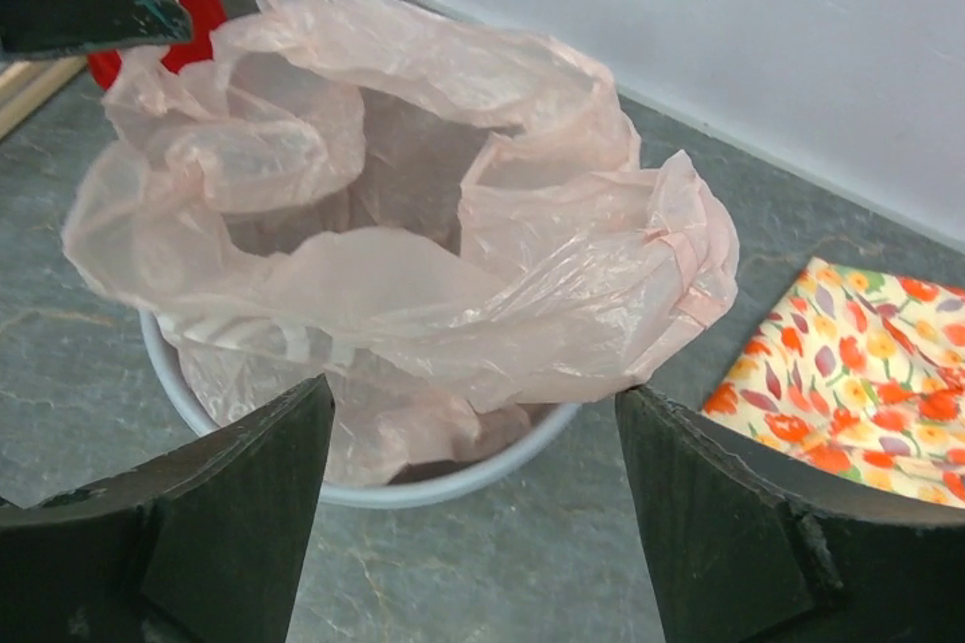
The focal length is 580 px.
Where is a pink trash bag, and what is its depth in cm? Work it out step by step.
Pixel: (294, 198)
Opposite edges: (197, 393), (570, 49)
Apparent size = sqrt((570 - 197)**2 + (393 - 49)**2) = 507 px
True size ~ 23.1 cm
Depth = focal length * true size / apparent size = 580 * 23.1 / 507 = 26.4 cm
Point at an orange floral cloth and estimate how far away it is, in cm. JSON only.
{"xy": [856, 389], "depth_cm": 56.2}
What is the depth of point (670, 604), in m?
0.112
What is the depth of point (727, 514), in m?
0.085
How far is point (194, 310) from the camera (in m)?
0.245
